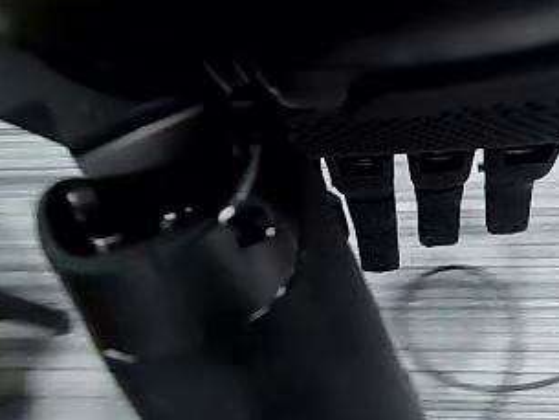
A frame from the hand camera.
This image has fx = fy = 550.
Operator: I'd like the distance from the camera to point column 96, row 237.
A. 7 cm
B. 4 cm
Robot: A. 7 cm
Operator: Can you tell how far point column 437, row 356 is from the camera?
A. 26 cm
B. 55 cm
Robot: B. 55 cm
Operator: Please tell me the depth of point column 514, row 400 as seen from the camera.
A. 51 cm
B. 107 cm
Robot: A. 51 cm
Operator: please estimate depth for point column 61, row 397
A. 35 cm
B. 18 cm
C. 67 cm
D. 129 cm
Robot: C. 67 cm
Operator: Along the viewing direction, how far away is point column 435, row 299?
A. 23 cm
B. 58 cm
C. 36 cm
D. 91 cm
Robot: B. 58 cm
